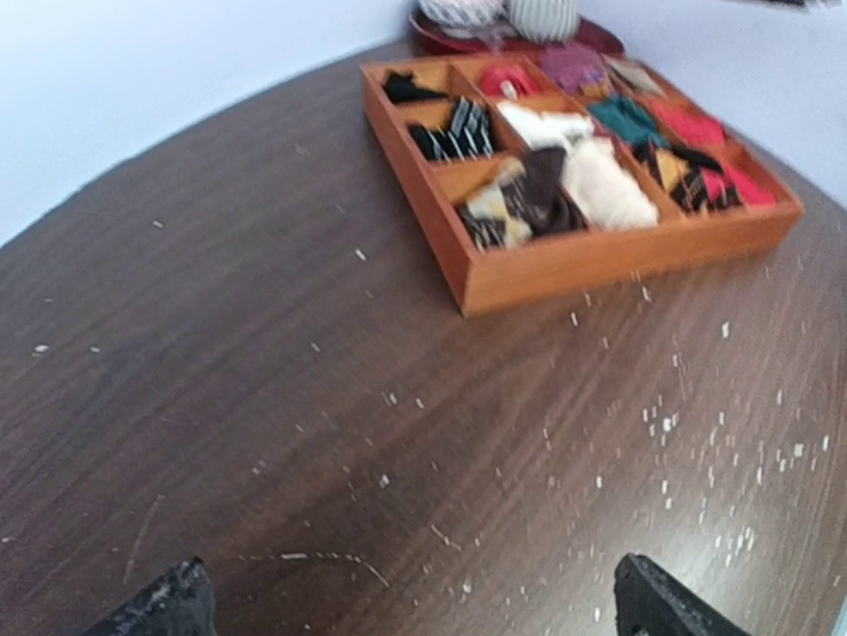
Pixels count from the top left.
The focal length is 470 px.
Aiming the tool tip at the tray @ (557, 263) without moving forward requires 87 mm to the right and 15 mm up.
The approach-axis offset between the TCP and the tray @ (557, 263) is 215 mm.
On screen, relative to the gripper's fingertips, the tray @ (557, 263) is higher.
